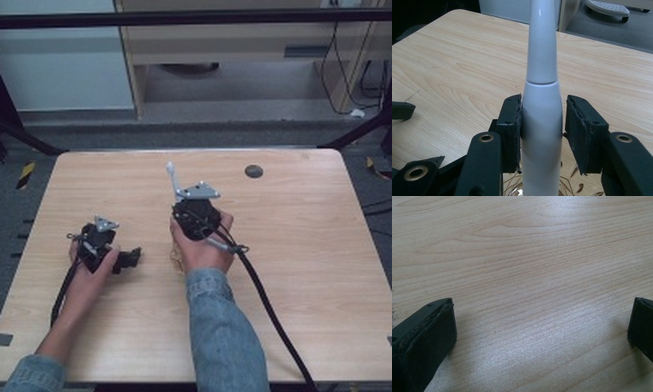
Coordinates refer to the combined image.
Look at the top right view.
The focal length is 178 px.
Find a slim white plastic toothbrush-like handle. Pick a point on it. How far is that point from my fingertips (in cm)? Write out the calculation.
Where the fingertips would meet: at (542, 111), depth: about 11.2 cm
Slim white plastic toothbrush-like handle: at (541, 123), depth: about 8.9 cm
Ahead = object depth - fingertip depth = 8.9 - 11.2 = -2.3 cm
Right of the fingertips: about -0.2 cm
Down from the fingertips: about 0.4 cm
Total distance = sqrt(ahead^2 + right^2 + down^2) = sqrt((-2.3)^2 + (-0.2)^2 + 0.4^2) = 2.3 cm
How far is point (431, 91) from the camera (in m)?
0.28
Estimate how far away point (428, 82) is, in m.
0.29
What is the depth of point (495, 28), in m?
0.40
